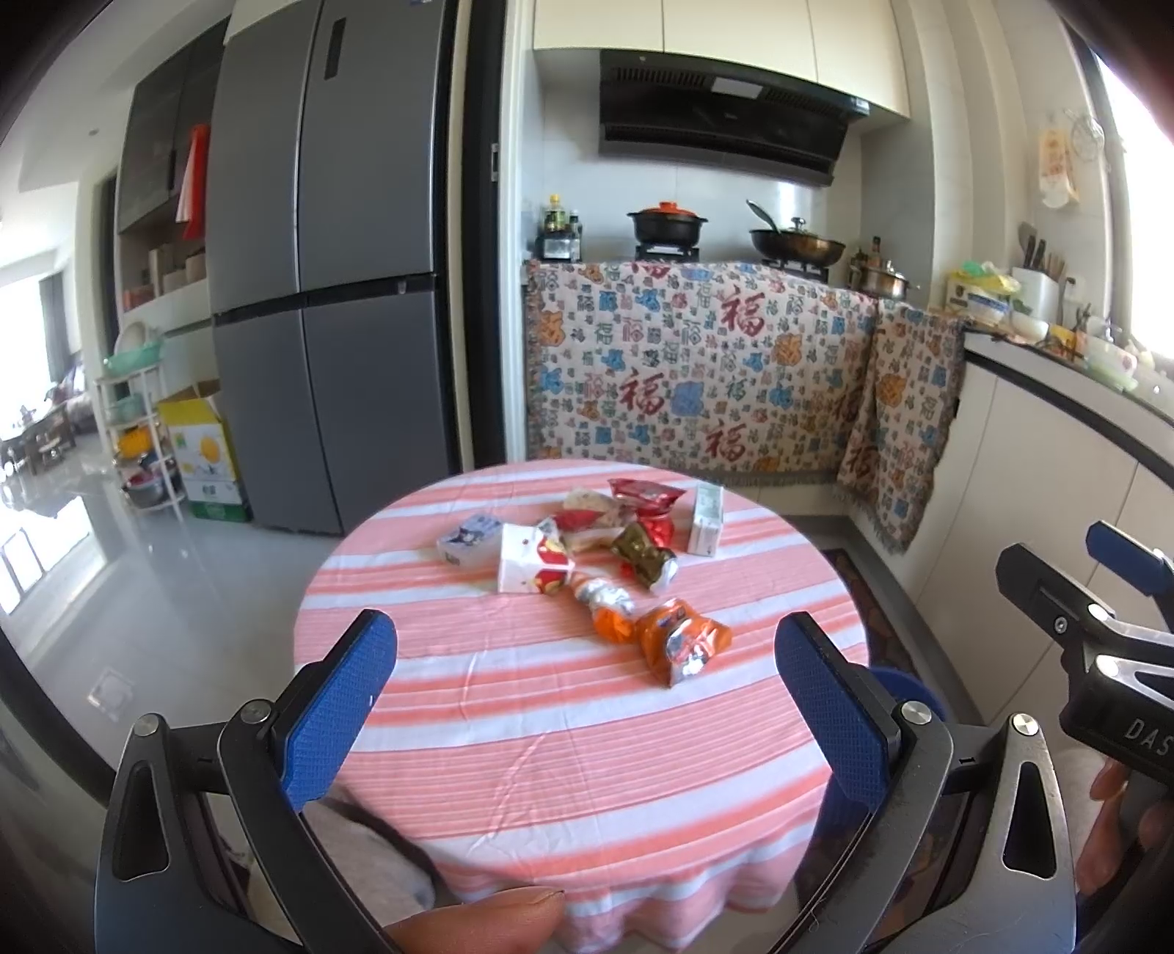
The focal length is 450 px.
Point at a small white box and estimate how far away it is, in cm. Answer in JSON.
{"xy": [536, 564], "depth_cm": 48.6}
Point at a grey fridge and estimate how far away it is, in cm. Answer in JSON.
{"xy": [303, 379], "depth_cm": 112.2}
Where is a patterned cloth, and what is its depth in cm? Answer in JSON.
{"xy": [719, 372], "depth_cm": 112.7}
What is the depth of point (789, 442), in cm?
122.4
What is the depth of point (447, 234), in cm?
94.6
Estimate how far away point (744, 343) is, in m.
1.09
